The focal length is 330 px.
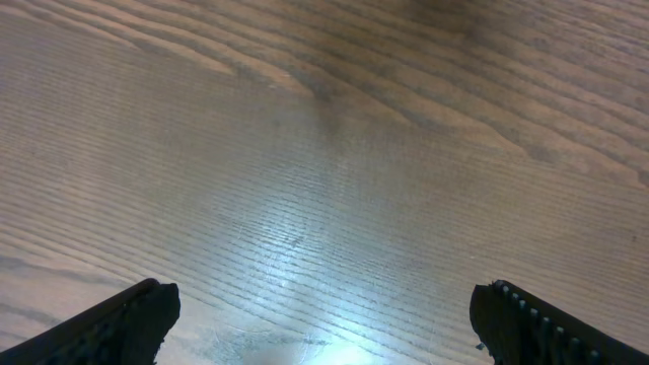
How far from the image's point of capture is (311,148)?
246 mm

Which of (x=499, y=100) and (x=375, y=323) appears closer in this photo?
(x=499, y=100)

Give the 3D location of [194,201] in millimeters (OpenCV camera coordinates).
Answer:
(-104, 14, 256)

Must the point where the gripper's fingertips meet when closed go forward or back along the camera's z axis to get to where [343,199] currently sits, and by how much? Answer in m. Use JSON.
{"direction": "forward", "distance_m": 0.154}

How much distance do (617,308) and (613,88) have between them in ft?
0.537

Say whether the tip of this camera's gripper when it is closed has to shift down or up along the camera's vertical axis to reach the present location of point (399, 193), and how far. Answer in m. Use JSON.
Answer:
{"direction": "up", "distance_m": 0.026}

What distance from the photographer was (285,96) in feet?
0.798

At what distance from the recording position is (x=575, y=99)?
9.13 inches

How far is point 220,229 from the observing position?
258 mm

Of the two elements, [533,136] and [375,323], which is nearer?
[533,136]

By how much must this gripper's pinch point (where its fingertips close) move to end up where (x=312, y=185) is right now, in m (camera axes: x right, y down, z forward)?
(-0.010, -0.032, 0.154)

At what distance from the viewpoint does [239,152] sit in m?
0.250

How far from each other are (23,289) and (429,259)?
0.334 m

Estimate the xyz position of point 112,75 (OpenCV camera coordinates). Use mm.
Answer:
(-164, -82, 249)

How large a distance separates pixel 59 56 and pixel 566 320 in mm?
337

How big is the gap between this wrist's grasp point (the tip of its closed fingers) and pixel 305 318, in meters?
0.183

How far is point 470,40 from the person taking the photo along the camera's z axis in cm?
23.1

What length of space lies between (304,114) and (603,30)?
0.216 meters

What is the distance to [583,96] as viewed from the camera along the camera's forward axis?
0.231 meters

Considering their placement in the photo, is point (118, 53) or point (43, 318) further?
point (43, 318)

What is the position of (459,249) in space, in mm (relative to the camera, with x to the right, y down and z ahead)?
(101, 51, 249)

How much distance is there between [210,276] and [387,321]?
5.72 inches

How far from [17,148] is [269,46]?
0.218m

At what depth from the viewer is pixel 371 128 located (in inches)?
9.54

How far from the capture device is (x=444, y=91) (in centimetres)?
23.6
